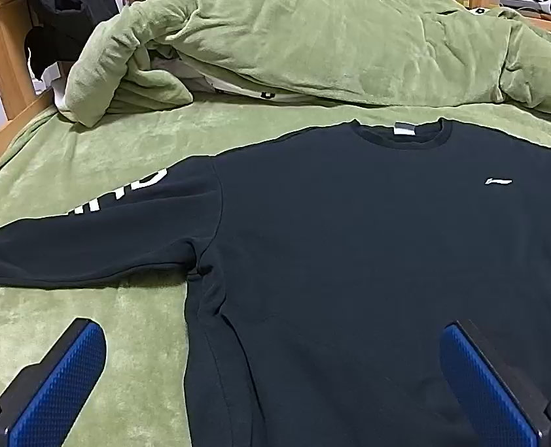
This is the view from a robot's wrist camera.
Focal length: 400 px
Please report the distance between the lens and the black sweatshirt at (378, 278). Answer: Its depth is about 0.398 metres.
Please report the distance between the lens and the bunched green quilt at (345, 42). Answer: Its depth is about 0.718 metres.
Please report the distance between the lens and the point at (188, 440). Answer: Its depth is about 0.285 metres.
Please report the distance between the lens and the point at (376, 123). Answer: Its depth is about 0.666 metres.
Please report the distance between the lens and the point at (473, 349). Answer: Its depth is about 0.093 metres.
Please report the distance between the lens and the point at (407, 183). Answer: Its depth is about 0.516 metres.
